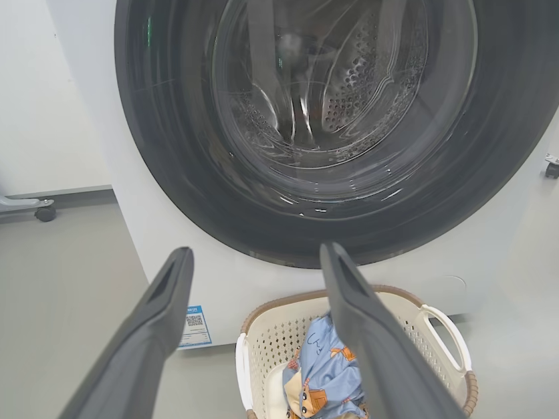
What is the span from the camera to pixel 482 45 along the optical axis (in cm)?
36.4

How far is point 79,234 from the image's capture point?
964 mm

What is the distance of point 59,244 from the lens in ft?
3.023

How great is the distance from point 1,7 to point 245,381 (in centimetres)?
96.7

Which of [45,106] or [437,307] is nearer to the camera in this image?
[437,307]

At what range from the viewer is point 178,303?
0.289 feet

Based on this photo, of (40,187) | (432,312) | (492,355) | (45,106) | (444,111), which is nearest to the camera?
(444,111)

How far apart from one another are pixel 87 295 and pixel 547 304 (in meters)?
0.970

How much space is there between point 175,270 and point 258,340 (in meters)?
0.481

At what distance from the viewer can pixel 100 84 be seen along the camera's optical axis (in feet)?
1.110

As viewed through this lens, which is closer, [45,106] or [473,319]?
[473,319]

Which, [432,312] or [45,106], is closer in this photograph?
[432,312]

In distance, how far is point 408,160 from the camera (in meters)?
0.448

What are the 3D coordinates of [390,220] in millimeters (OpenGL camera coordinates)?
(146, -14, -458)

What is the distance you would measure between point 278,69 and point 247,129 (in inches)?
3.29

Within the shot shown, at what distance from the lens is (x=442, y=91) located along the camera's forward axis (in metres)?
0.410

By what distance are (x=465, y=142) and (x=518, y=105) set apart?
64 millimetres

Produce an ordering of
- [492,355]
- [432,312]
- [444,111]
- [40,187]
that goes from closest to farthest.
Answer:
[444,111] → [432,312] → [492,355] → [40,187]

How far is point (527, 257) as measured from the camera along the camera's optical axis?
0.803 meters

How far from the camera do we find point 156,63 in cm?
32.3

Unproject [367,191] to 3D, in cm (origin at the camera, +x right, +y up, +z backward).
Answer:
(11.7, 2.5, -46.1)

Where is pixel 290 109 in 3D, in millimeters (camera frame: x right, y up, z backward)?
(15, 134, -446)

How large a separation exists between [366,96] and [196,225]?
287 millimetres
